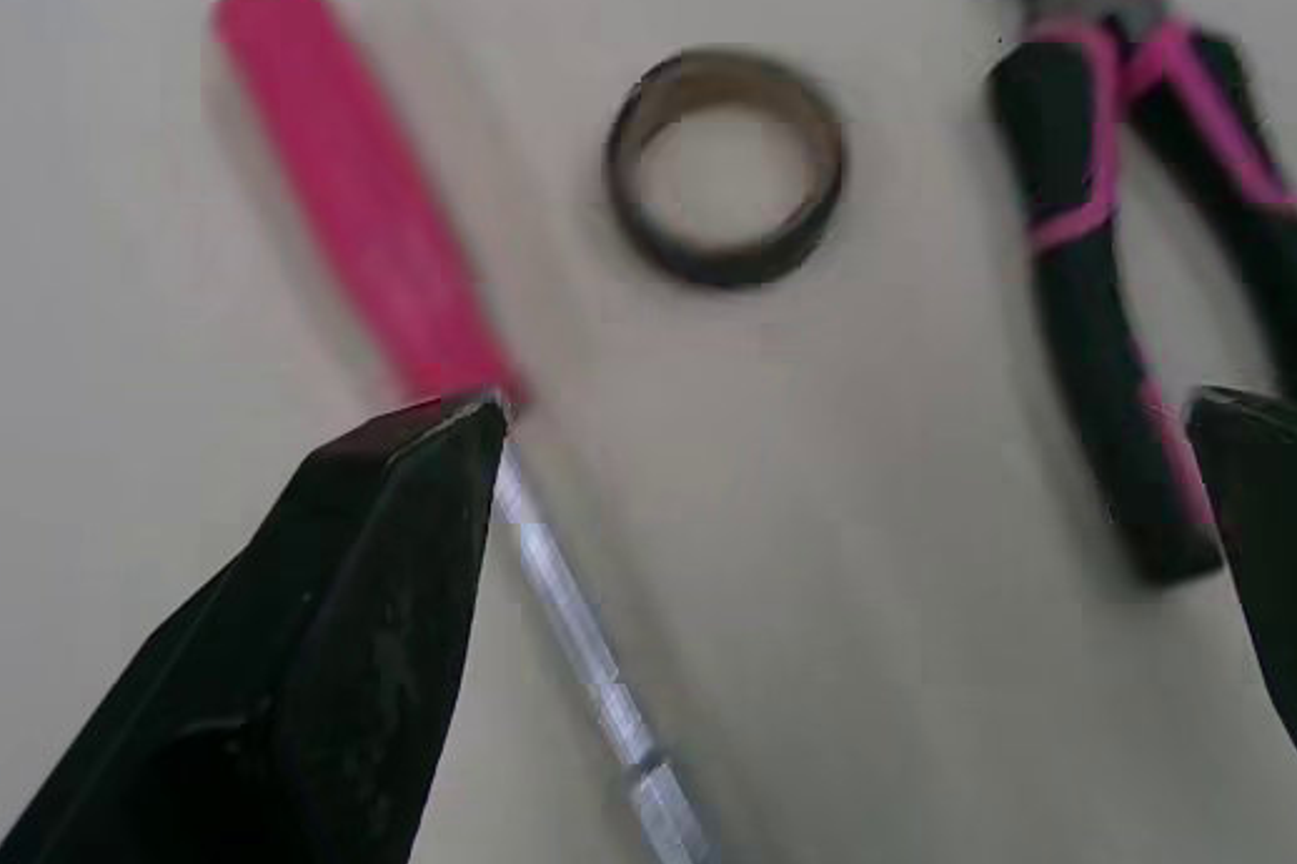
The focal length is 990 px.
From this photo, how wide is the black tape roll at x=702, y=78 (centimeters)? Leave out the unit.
3.9

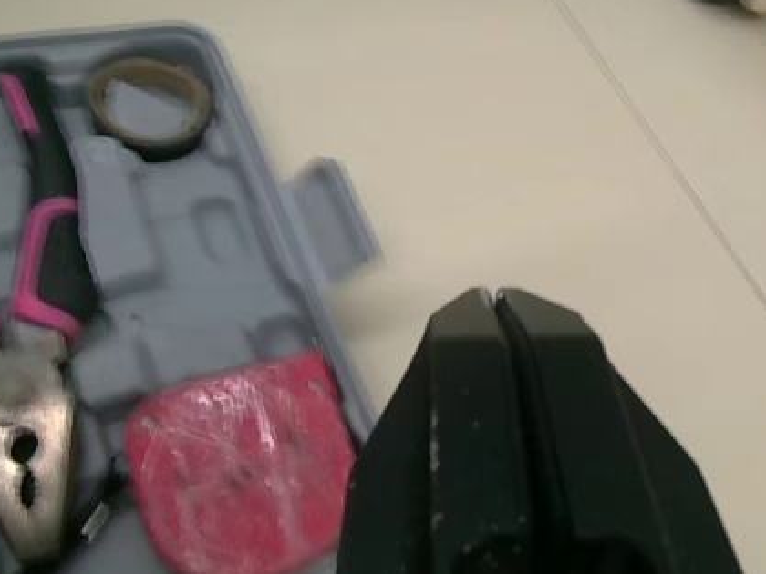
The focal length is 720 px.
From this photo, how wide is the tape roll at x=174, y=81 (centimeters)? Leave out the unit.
4.4

